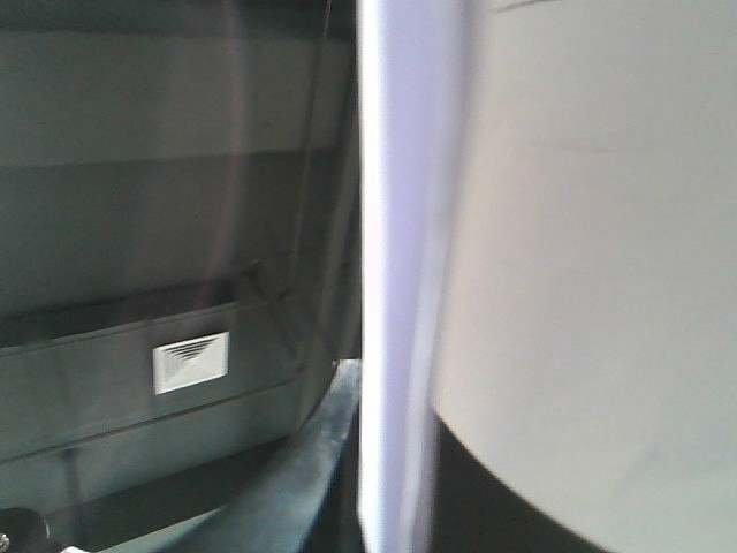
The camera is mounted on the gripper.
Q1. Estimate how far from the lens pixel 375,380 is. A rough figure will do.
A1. 10 centimeters.

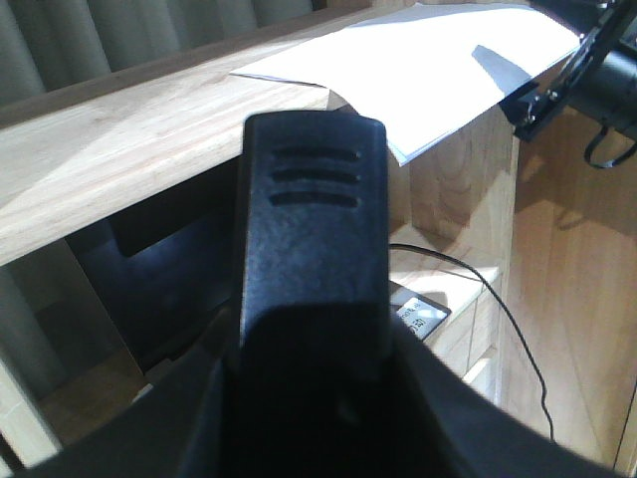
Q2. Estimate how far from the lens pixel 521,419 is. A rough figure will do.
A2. 99 centimeters.

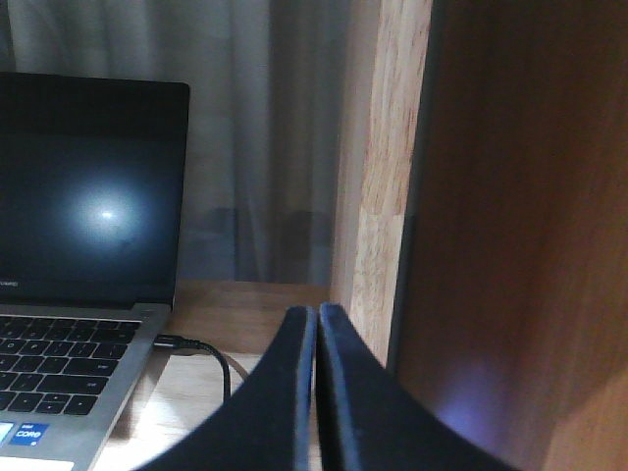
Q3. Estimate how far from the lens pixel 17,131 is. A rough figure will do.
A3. 47 centimeters.

